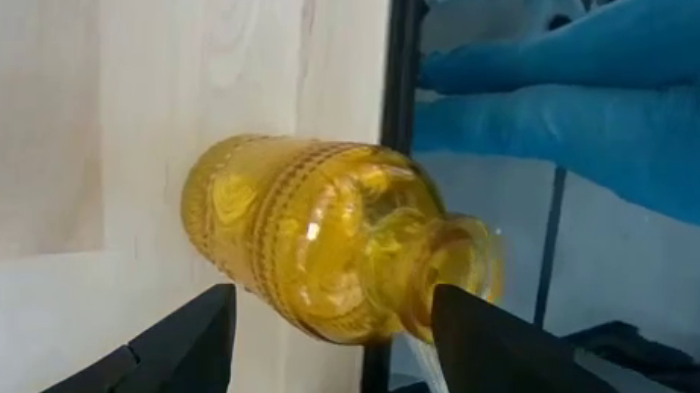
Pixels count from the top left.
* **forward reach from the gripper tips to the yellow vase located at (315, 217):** 2.9 centimeters
